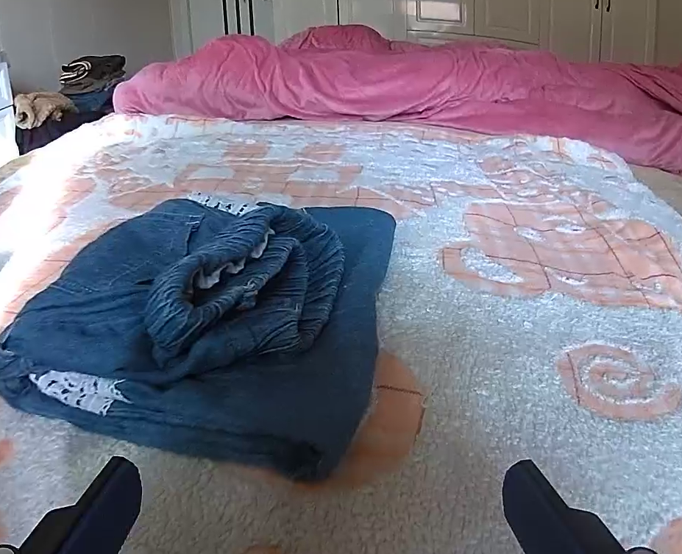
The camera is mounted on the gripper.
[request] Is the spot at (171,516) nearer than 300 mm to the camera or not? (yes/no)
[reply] yes
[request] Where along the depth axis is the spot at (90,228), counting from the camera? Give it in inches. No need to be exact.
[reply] That's 15 in.
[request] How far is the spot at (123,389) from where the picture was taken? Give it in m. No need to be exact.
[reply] I'd estimate 0.17 m.
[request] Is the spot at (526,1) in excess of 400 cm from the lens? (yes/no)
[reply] no
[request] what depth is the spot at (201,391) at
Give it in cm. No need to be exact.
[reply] 17 cm or so.
